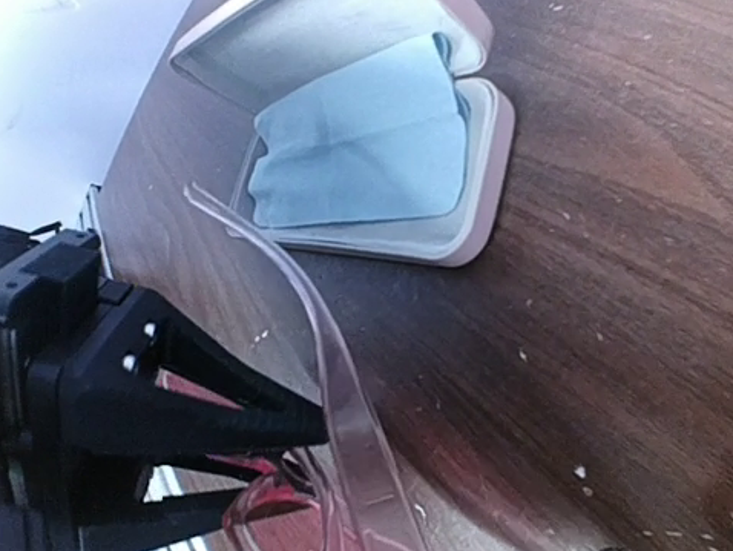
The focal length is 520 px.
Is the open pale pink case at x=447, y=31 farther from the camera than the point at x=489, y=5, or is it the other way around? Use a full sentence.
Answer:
Of the two, the open pale pink case at x=447, y=31 and the point at x=489, y=5, the farther is the point at x=489, y=5.
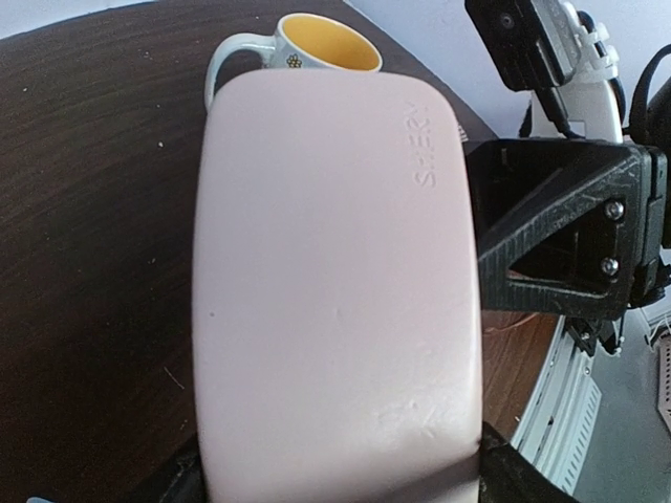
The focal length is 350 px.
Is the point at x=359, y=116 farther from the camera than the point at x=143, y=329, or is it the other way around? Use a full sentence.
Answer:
Of the two, the point at x=359, y=116 and the point at x=143, y=329, the farther is the point at x=143, y=329.
